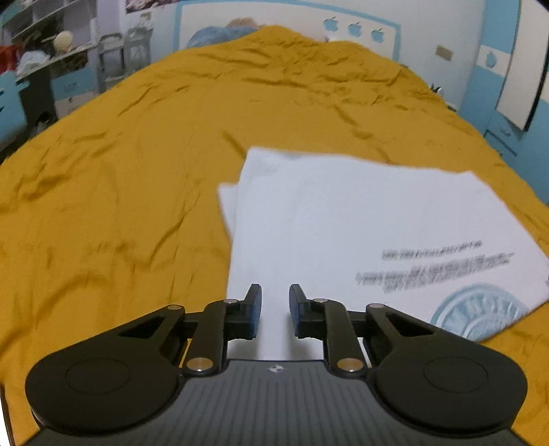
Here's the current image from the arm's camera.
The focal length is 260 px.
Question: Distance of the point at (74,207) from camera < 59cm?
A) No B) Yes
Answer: B)

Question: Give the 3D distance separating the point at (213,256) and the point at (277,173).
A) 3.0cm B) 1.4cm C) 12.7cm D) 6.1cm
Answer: C)

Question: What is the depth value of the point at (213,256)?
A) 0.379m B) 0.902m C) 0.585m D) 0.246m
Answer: D)

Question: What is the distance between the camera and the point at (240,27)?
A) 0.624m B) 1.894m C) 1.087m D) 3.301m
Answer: C)

